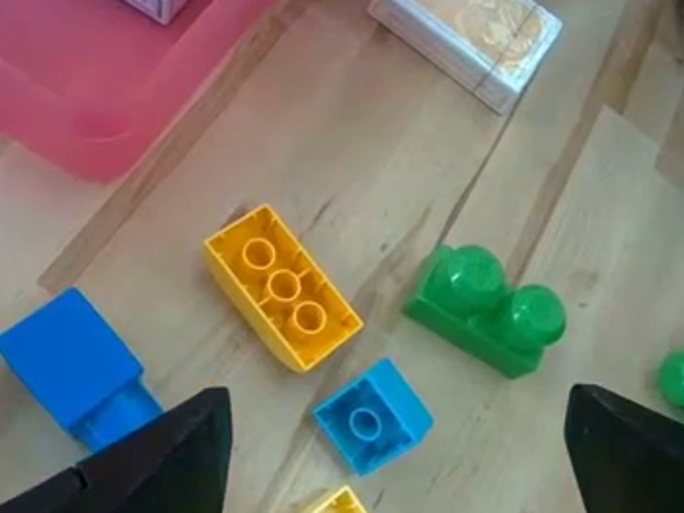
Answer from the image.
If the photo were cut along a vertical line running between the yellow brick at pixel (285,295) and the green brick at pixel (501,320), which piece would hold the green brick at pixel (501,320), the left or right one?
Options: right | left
right

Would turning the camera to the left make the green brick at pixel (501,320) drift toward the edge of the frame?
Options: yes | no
yes

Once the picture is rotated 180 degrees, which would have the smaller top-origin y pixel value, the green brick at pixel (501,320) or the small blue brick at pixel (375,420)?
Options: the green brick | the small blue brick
the small blue brick

